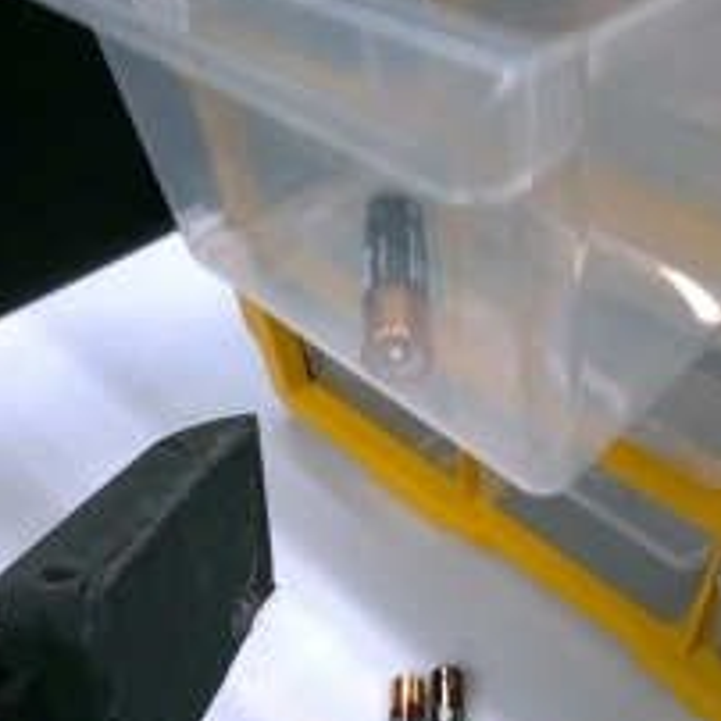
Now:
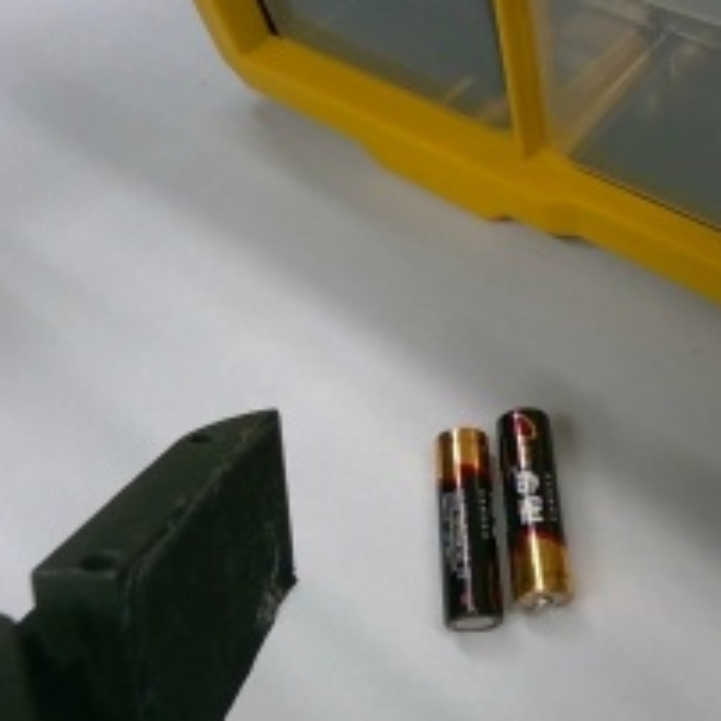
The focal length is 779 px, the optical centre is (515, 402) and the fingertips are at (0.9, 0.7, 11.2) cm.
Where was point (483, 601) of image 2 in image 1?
out of view
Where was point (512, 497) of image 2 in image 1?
out of view
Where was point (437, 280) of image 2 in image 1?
[401, 566]
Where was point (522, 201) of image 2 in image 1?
[460, 526]
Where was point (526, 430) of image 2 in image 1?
[448, 680]
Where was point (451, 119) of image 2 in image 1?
[420, 463]
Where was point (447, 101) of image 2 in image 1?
[418, 451]
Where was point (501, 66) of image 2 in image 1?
[455, 440]
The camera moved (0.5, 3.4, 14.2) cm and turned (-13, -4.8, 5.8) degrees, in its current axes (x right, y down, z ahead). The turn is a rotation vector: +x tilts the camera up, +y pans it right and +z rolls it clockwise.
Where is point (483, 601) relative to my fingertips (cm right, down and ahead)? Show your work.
Match in image 1: out of view, so can't triangulate
Depth by eye: about 17.6 cm
Right of the camera = (x - centre x) * depth / focal length = (483 - 515) * 17.6 / 779 = -0.7 cm
Down from the camera = (y - centre y) * depth / focal length = (601 - 402) * 17.6 / 779 = 4.5 cm
Offset = (right, down, depth) - fingertips = (-0.7, 4.5, 17.6) - (0.9, 0.7, 11.2) = (-1.6, 3.8, 6.4) cm
If I closed now, would that point be between the fingertips? no
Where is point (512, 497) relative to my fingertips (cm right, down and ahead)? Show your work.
Match in image 1: out of view, so can't triangulate
Depth by eye: about 18.6 cm
Right of the camera = (x - centre x) * depth / focal length = (512 - 515) * 18.6 / 779 = -0.1 cm
Down from the camera = (y - centre y) * depth / focal length = (497 - 402) * 18.6 / 779 = 2.3 cm
Offset = (right, down, depth) - fingertips = (-0.1, 2.3, 18.6) - (0.9, 0.7, 11.2) = (-1.0, 1.6, 7.4) cm
If I closed now, would that point be between the fingertips? no
